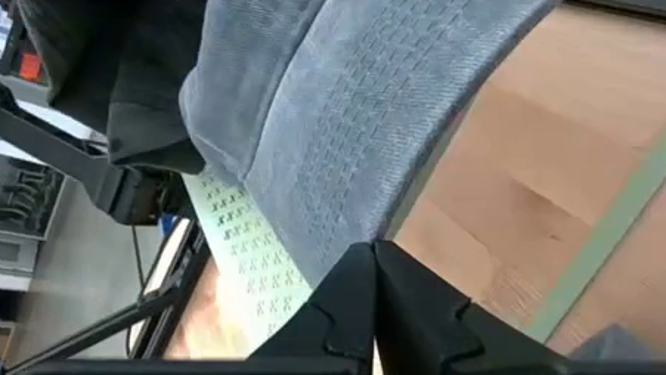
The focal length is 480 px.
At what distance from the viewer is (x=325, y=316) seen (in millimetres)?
69

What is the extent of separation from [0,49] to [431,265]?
2.638 m

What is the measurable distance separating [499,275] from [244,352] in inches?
13.04

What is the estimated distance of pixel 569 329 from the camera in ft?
0.852

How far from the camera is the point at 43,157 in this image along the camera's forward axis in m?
0.579

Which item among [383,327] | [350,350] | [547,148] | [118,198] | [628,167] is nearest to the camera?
[350,350]

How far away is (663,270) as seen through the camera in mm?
231

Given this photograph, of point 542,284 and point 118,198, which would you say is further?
point 118,198

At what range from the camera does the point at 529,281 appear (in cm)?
28.4

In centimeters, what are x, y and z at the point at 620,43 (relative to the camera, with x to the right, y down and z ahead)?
(16.4, -8.2, 27.2)

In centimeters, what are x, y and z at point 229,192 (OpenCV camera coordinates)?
(-6.2, 0.3, 28.6)

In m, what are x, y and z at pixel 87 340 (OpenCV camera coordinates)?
(-0.335, 0.208, 0.642)

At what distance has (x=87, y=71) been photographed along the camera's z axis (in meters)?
0.285

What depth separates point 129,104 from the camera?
0.904 feet

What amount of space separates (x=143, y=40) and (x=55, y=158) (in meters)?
0.373

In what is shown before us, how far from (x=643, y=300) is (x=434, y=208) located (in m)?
0.149

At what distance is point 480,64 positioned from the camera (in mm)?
106

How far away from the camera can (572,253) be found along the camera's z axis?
0.878ft

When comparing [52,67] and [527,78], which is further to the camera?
[527,78]

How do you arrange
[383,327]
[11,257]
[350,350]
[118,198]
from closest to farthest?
1. [350,350]
2. [383,327]
3. [118,198]
4. [11,257]

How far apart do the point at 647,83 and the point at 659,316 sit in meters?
0.121

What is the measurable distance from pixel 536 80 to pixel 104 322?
621 millimetres

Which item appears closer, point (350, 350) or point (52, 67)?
point (350, 350)
